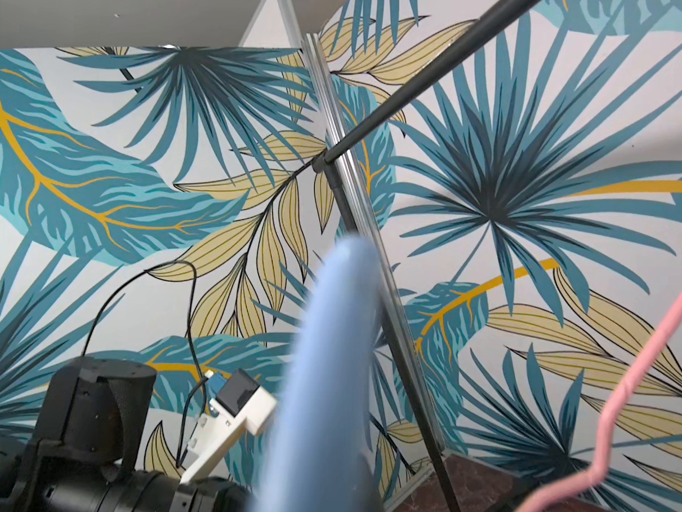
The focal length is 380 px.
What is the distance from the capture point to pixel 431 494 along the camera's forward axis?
0.750 metres

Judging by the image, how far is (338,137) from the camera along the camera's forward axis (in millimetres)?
871

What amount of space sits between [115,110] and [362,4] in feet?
1.645

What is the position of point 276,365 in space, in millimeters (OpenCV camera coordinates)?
(-128, 202, 748)

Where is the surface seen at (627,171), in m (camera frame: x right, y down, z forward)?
(0.368, -0.102, 0.495)

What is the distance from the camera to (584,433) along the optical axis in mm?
625

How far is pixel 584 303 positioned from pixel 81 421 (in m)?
0.634

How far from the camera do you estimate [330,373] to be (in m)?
0.063

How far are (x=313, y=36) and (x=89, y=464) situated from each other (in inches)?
33.68

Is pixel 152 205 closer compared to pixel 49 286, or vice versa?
pixel 49 286

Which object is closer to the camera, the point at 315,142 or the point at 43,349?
the point at 43,349

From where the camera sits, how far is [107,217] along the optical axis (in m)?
0.620

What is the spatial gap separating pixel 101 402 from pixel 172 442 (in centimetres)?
42.0

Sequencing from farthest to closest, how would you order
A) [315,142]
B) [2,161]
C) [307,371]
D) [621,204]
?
[315,142], [2,161], [621,204], [307,371]

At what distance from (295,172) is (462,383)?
1.814 ft

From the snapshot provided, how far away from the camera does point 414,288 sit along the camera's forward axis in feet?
2.801

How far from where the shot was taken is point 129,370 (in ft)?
0.995

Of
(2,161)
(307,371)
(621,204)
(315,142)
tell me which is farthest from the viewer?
(315,142)

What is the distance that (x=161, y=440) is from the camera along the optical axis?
0.628 m

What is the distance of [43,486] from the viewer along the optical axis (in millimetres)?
272

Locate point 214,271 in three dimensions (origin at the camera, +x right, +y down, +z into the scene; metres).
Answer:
(-0.236, 0.027, 0.702)

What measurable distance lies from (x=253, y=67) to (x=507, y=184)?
0.550 m
